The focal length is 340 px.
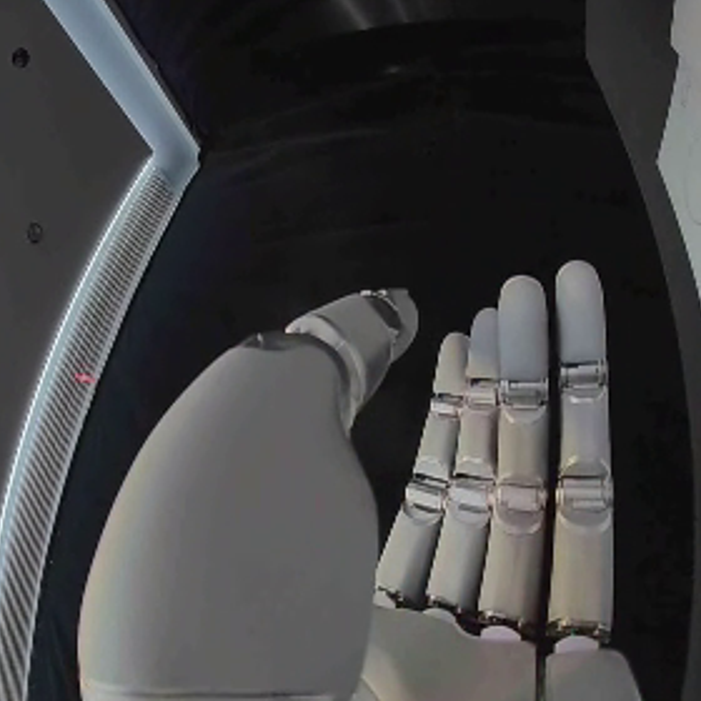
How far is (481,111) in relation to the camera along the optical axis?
1013 mm

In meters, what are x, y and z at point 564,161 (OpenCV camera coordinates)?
(0.608, -0.457, 0.836)

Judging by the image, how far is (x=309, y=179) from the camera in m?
1.18

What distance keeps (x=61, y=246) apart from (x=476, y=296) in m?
1.66

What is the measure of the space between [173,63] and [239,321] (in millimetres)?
1217

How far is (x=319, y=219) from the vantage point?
1079mm

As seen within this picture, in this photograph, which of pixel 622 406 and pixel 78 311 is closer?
pixel 622 406

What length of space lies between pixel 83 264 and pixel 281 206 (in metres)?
0.97

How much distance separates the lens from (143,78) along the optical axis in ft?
4.44

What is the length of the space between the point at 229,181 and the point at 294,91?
0.45 m

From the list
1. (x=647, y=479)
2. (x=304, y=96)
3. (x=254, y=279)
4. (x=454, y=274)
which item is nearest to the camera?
(x=647, y=479)

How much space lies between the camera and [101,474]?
1076 mm

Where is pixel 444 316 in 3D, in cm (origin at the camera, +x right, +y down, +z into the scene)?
(22.2, -6.7, 79.8)

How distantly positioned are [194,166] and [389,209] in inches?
48.46

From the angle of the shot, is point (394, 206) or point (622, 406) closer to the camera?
point (622, 406)

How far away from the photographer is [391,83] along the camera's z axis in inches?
48.81

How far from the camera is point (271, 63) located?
1.35 m

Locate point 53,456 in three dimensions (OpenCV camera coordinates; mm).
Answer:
(-1253, 310, 1091)

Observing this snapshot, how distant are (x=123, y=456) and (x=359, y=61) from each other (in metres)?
1.54

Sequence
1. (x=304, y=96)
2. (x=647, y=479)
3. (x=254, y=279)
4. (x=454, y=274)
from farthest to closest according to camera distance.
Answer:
(x=304, y=96) → (x=254, y=279) → (x=454, y=274) → (x=647, y=479)

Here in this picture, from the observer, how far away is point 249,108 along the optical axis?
4.953 ft

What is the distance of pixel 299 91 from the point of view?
4.652 ft

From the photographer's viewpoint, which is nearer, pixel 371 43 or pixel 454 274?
pixel 454 274
